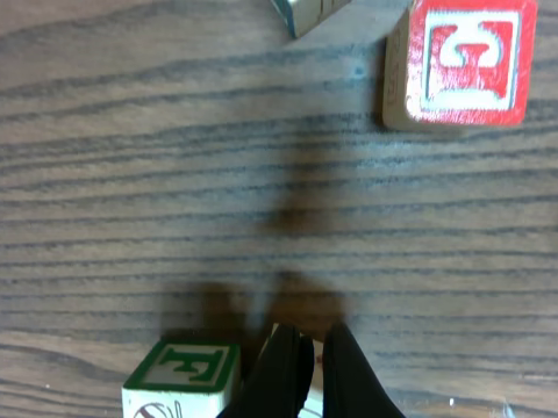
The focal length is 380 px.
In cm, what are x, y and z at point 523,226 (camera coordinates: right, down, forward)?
(8.2, 0.6, 12.1)

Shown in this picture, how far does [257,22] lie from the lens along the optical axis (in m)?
0.120

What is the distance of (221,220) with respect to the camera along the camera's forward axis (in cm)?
13.1

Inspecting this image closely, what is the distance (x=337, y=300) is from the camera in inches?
5.16

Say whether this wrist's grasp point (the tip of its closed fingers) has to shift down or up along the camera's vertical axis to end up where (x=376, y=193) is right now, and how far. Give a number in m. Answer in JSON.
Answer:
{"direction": "up", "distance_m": 0.039}

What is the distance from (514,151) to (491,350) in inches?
2.75

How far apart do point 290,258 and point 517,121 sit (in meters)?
0.079

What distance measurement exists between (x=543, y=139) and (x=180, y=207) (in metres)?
0.122

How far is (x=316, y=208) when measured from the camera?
0.127 m

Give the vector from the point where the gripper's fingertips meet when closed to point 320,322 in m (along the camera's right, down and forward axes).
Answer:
(0.010, 0.006, 0.038)

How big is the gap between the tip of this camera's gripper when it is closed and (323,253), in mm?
40

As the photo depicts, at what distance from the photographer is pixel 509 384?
0.426ft

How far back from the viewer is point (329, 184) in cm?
12.5

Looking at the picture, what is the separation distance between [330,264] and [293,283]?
15 mm

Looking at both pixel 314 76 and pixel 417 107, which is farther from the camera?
pixel 314 76

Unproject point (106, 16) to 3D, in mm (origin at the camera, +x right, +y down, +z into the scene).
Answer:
(-55, -62, 124)

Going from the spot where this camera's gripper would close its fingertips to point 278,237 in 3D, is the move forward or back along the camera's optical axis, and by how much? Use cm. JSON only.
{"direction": "forward", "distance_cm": 3.5}

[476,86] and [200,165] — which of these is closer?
[476,86]

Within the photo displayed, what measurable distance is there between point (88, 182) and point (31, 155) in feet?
0.070

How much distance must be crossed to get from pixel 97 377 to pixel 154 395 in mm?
49

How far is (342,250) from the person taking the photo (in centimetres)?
12.8

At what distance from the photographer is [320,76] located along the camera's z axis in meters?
0.120

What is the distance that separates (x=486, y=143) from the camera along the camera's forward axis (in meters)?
0.118

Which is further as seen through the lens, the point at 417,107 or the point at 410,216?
the point at 410,216

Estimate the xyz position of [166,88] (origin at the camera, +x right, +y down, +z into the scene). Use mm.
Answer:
(-36, -39, 126)
